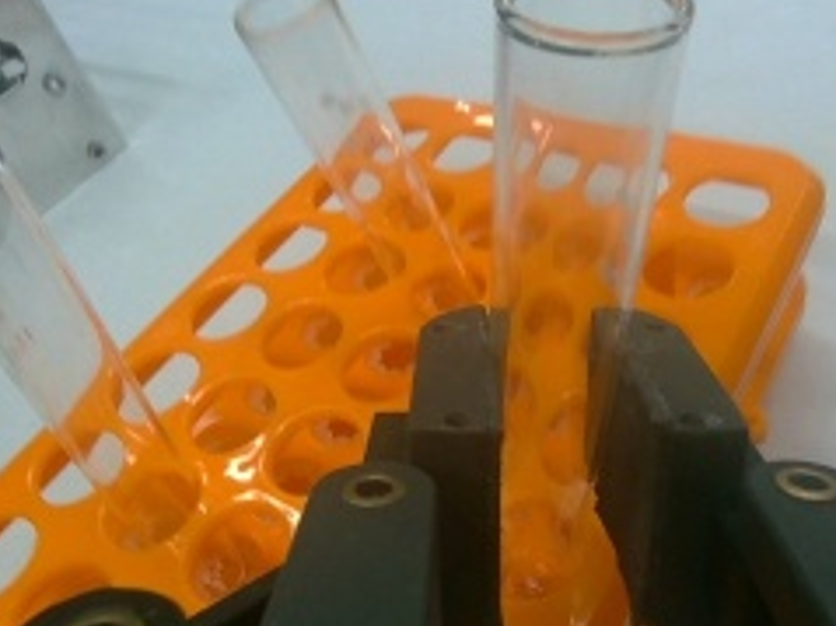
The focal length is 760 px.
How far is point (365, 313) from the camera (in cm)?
16.1
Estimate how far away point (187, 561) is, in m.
0.131
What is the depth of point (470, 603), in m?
0.083
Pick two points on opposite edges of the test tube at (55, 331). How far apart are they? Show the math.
Actual size ≈ 1.5 cm
Edges: (4, 367), (91, 308)
Apparent size = √((91 - 4)² + (367 - 308)²) = 105 px
